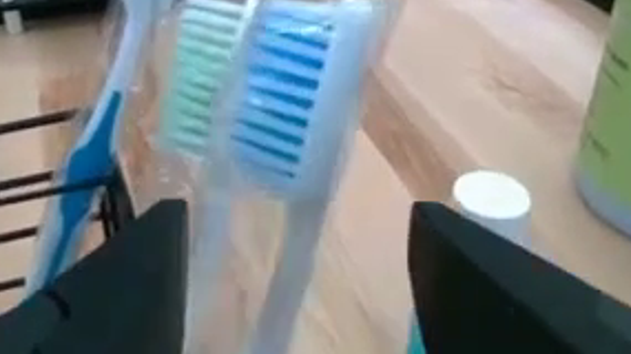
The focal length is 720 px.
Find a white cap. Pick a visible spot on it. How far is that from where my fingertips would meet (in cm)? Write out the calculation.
Where the fingertips would meet: at (298, 229), depth ≈ 10.9 cm
White cap: at (488, 193), depth ≈ 21.3 cm
Ahead = object depth - fingertip depth = 21.3 - 10.9 = 10.4 cm
Right of the fingertips ≈ 6.6 cm
Down from the fingertips ≈ 0.7 cm
Total distance = √(ahead² + right² + down²) = √(10.4² + 6.6² + 0.7²) = 12.3 cm
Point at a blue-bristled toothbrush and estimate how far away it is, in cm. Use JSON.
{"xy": [311, 38], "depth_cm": 9.5}
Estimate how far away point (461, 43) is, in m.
0.487
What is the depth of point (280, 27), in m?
0.096
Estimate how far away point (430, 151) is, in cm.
38.5
